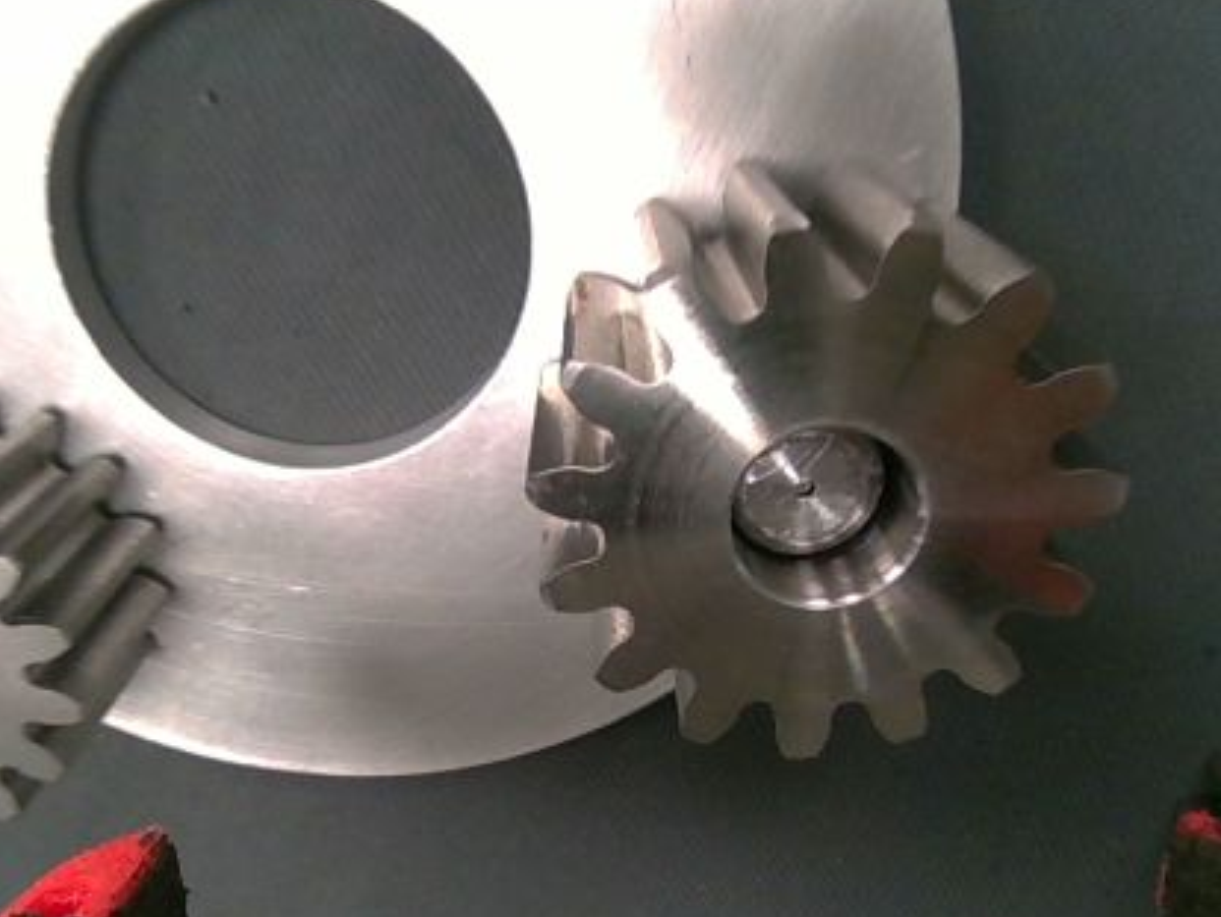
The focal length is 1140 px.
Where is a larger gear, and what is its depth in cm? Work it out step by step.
Location: (794, 440)
Opposite edges: (722, 733), (918, 211)
Apparent span = √((918 − 722)² + (733 − 211)²) = 558 px
True span ≈ 4.9 cm
Depth = focal length × true span / apparent span = 1140 × 4.9 / 558 = 10.0 cm
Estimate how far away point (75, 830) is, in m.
0.162
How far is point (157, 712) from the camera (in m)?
0.143
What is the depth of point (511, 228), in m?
0.121
